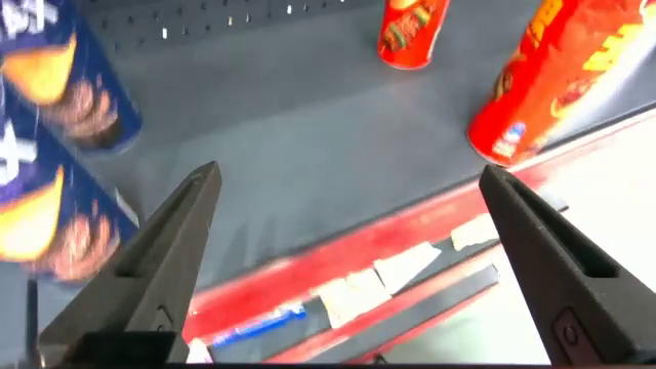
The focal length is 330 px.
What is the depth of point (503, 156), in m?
0.301
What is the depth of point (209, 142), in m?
0.301
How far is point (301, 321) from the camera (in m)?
0.605
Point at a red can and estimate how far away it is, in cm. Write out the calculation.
Position in the image: (413, 18)
Endpoints: (383, 26), (436, 36)
Apparent size = √((436 - 383)² + (36 - 26)²) = 54 px
Real size ≈ 5.8 cm
Distance = focal length · real size / apparent size = 330 · 5.8 / 54 = 35.4 cm
